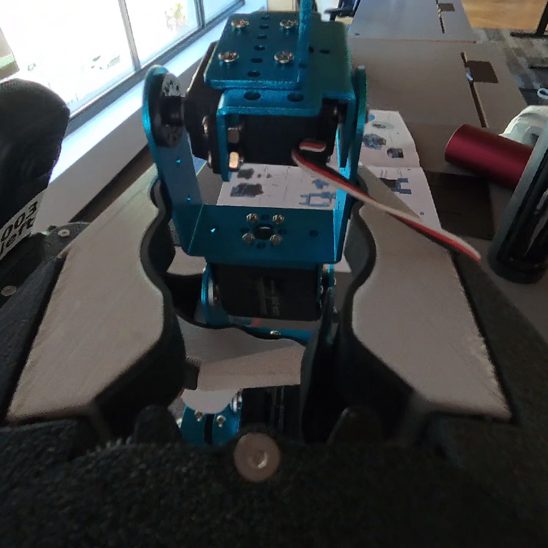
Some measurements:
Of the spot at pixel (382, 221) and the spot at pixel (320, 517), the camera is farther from the spot at pixel (382, 221).
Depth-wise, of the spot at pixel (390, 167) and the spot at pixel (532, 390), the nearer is the spot at pixel (532, 390).
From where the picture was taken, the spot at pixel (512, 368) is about 72 millimeters away.
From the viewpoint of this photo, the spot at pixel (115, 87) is 2462 millimeters away.
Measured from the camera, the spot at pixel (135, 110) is 2367 millimeters away.
